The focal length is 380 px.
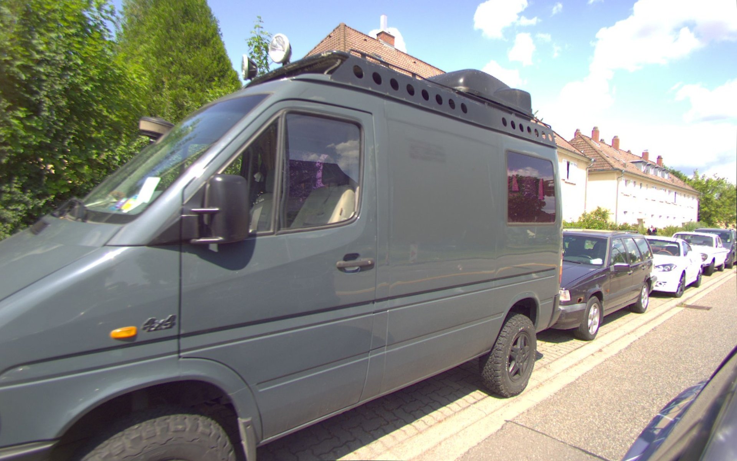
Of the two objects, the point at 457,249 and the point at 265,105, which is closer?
the point at 265,105

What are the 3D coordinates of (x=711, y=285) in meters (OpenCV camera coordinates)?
(9.61, 1.58, 10.52)

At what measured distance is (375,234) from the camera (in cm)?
220

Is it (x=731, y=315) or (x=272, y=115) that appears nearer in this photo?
(x=272, y=115)

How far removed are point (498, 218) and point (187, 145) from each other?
2.62 m

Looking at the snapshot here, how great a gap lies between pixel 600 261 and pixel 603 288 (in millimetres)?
1722

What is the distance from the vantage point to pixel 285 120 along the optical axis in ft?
6.10

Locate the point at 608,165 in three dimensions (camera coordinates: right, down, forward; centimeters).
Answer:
(2214, -524, 3443)

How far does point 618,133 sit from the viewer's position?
42347 mm

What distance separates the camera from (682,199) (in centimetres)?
4573

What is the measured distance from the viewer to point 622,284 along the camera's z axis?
575cm

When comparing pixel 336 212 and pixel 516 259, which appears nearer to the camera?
pixel 336 212

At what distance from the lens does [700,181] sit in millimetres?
55287

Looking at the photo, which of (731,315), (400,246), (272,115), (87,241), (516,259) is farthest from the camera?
(731,315)

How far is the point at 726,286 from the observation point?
10.5 meters

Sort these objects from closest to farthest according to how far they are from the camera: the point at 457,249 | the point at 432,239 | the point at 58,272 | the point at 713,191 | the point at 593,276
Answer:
1. the point at 58,272
2. the point at 432,239
3. the point at 457,249
4. the point at 593,276
5. the point at 713,191

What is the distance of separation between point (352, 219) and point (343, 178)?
0.77ft

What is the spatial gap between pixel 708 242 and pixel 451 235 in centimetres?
1707

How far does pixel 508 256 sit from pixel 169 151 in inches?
114

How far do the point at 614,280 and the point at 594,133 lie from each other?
39.9 m

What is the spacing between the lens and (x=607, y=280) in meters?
5.40

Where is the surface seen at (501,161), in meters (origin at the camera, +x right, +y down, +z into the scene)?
(1.20, -0.54, 3.30)

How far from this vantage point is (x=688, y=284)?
28.8 feet
